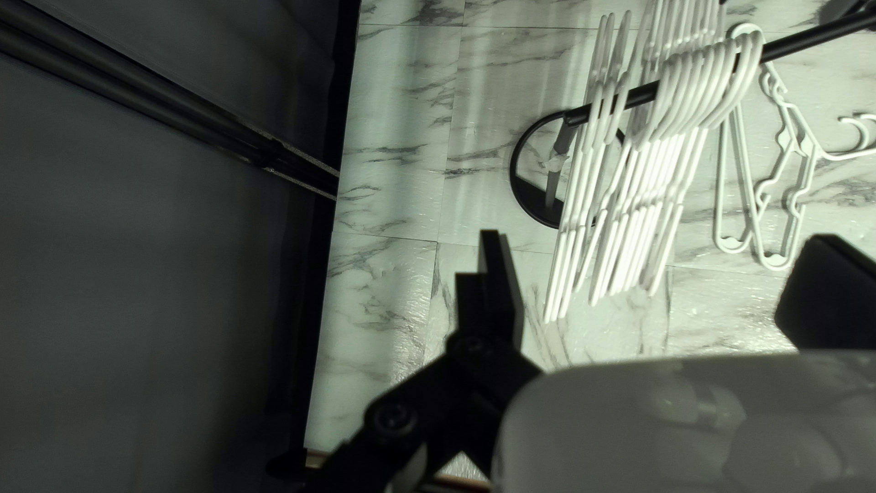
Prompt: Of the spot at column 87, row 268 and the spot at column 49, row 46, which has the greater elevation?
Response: The one that's higher is the spot at column 49, row 46.

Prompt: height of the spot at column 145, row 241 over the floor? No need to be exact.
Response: Measured up from the floor, the spot at column 145, row 241 is at 21 centimeters.

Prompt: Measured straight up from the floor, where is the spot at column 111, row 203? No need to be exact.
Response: The spot at column 111, row 203 is 26 centimeters above the floor.

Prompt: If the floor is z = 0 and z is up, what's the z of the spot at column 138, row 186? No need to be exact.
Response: Measured up from the floor, the spot at column 138, row 186 is at 23 centimeters.

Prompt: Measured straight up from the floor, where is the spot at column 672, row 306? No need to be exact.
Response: Relative to the floor, the height of the spot at column 672, row 306 is 0 centimeters.

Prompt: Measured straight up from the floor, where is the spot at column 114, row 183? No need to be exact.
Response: Measured up from the floor, the spot at column 114, row 183 is at 26 centimeters.

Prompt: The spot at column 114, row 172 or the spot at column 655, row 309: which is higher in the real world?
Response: The one that's higher is the spot at column 114, row 172.

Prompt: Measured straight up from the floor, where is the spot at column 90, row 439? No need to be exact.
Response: The spot at column 90, row 439 is 25 centimeters above the floor.

